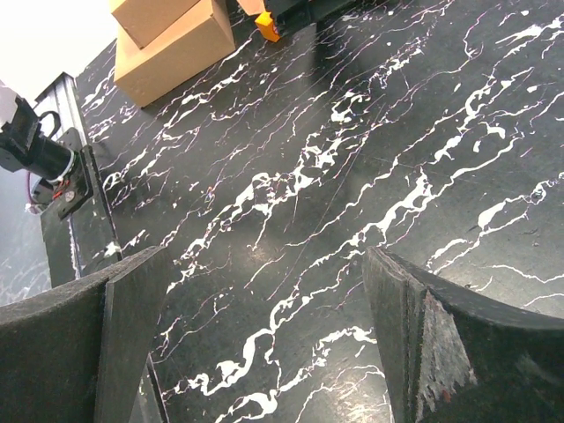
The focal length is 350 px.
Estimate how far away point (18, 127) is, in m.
0.48
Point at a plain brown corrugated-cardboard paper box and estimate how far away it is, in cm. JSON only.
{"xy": [198, 40], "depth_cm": 48.5}
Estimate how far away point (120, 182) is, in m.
0.51
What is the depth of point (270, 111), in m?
0.43
